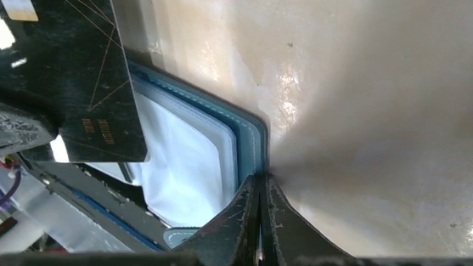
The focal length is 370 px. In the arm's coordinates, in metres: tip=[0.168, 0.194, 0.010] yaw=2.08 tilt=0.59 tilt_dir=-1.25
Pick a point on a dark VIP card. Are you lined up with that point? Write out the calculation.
Dark VIP card: at (26, 20)
Going straight down, the gripper lands at: (262, 179)
Error right in the picture ≈ -0.066 m
Error up in the picture ≈ 0.063 m
Picture right, in the arm's axes = (cos(yaw), sin(yaw)) = (cos(2.08), sin(2.08)) = (-0.487, 0.873)
Picture up, in the arm's axes = (-sin(yaw), cos(yaw)) = (-0.873, -0.487)
Move = error right × picture right + error up × picture up = -0.066 × (-0.487, 0.873) + 0.063 × (-0.873, -0.487) = (-0.023, -0.088) m
Goal = tip + move = (0.168, 0.194) + (-0.023, -0.088) = (0.145, 0.106) m
Distance to move = √((-0.023)² + (-0.088)²) = 0.091 m
Lined up (within 0.02 m)? 0.091 ≥ 0.02, so no
